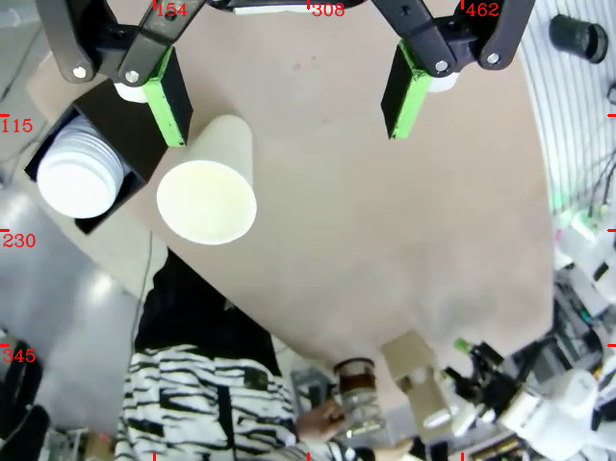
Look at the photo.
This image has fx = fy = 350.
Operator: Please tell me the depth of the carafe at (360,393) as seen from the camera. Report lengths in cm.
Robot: ~70.2 centimeters
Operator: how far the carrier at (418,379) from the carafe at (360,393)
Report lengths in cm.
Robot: ~14.2 centimeters
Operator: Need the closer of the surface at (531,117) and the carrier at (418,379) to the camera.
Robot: the surface at (531,117)
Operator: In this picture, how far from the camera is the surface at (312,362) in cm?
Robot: ~75.0 centimeters
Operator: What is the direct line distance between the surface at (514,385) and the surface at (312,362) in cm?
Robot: ~43.6 centimeters
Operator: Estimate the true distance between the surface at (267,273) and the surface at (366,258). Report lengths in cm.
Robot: ~16.7 centimeters
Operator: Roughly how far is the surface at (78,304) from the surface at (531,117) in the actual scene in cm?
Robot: ~236.6 centimeters
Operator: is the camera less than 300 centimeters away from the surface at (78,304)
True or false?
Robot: true
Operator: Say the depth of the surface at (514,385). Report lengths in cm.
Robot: ~50.0 centimeters
